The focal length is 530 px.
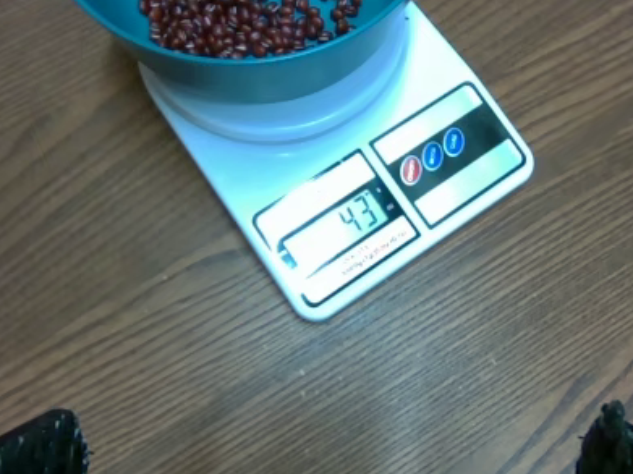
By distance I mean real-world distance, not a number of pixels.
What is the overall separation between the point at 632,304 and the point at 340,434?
0.168 meters

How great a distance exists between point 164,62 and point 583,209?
22.6cm

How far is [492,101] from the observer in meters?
0.282

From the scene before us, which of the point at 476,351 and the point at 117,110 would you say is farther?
the point at 117,110

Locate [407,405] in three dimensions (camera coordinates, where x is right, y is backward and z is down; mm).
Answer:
(45, -258, 84)

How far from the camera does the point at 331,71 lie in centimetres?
23.1

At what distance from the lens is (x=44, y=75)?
12.48 inches

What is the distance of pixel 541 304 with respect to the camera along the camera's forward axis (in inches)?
10.62

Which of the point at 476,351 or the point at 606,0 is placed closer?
the point at 476,351

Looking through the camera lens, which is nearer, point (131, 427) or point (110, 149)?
point (131, 427)

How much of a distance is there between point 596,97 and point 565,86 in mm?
19

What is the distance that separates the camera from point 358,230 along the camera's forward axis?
0.871 feet

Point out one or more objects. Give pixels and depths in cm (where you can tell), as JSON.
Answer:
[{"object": "scale", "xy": [356, 206], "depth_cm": 26.8}, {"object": "bowl", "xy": [246, 47]}]

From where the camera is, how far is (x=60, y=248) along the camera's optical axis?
286 mm

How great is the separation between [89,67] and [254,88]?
14.6 centimetres

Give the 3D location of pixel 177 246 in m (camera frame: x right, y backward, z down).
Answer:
(-0.074, -0.284, 0.005)

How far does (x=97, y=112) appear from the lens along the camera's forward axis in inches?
12.16

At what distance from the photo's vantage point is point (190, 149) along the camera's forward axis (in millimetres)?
275
